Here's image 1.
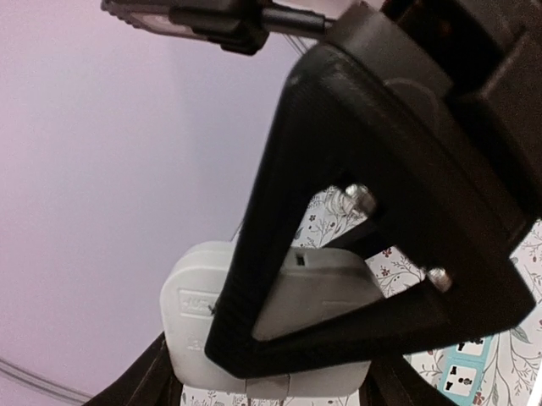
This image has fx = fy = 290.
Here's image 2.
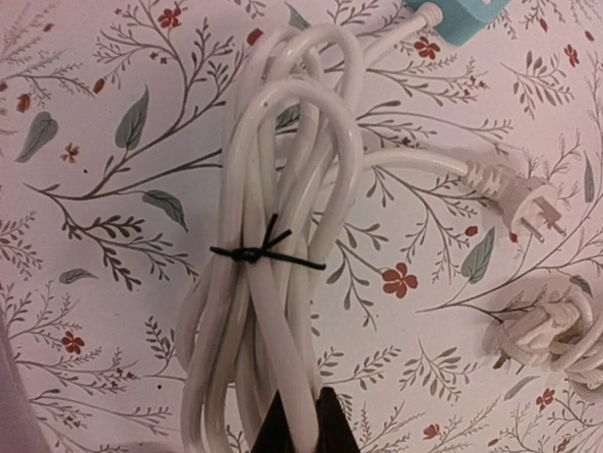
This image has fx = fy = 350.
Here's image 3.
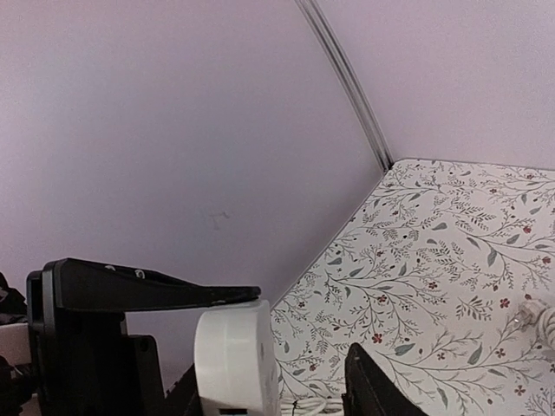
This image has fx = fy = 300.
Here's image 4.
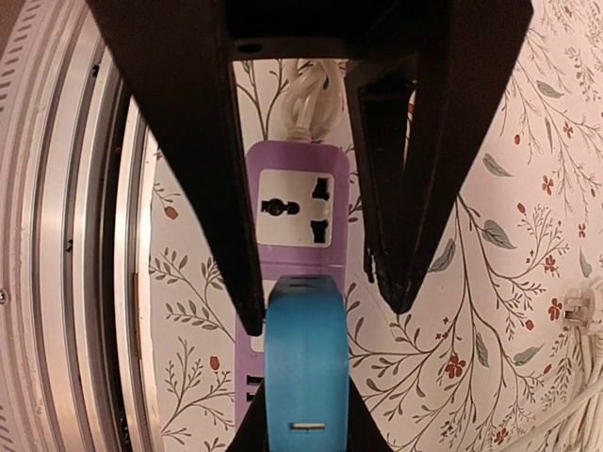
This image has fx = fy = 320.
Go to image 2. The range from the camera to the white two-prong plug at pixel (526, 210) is 163 mm.
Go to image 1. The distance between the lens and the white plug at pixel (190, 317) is 73 mm.
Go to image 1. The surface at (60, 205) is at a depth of 491 mm.
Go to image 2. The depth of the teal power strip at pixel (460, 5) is 137 mm.
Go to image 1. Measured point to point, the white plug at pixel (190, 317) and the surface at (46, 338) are 663 mm apart.
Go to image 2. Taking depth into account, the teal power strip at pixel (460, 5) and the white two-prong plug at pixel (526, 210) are 114 mm apart.
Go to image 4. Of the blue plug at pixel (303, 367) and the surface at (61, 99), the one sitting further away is the surface at (61, 99).
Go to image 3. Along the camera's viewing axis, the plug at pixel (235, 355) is 68 mm out.
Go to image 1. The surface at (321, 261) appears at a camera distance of 73 mm.
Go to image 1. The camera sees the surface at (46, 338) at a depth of 454 mm.
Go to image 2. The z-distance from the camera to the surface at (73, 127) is 150 mm.
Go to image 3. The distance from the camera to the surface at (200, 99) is 505 mm.
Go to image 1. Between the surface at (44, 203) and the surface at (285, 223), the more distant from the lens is the surface at (44, 203).
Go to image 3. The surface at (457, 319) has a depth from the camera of 363 mm.
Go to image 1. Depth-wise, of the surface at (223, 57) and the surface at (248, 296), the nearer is the surface at (248, 296).
